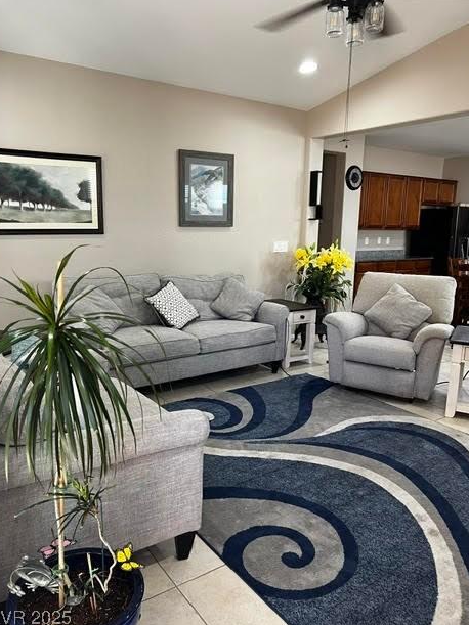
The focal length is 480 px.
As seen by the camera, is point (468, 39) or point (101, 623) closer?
point (101, 623)

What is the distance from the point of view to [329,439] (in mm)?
3298

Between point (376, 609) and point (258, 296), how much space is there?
317 cm

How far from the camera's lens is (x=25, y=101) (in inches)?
150

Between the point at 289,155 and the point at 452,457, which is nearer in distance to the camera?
the point at 452,457

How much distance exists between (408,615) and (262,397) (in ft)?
7.48

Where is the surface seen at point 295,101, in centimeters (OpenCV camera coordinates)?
(66, -229, 521)

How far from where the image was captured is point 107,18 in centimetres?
339

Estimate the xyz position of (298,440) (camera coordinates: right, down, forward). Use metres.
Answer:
(0.43, 0.87, 3.27)

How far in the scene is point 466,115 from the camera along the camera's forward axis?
164 inches

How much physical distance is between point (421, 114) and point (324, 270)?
1.74 metres

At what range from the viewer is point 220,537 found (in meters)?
2.28

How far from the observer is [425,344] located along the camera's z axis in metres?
3.80

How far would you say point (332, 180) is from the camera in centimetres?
660

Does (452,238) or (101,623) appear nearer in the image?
(101,623)

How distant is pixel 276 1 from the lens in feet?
11.1

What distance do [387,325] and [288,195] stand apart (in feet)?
6.87

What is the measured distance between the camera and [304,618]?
1.82 meters

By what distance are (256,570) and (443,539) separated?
3.04ft

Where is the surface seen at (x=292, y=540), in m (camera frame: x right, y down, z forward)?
(0.27, 1.07, 2.27)

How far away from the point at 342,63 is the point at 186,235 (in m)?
2.18

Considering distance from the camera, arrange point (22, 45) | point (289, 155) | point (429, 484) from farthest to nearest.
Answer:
point (289, 155), point (22, 45), point (429, 484)

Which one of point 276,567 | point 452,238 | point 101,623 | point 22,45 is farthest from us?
point 452,238
